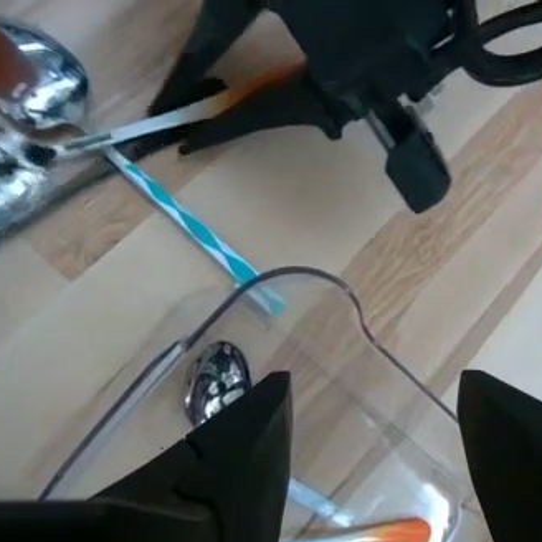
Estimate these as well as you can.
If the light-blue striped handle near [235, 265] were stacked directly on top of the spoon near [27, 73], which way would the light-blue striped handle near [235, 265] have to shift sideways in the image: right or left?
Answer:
left
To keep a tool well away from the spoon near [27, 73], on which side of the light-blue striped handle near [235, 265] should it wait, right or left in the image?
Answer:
right
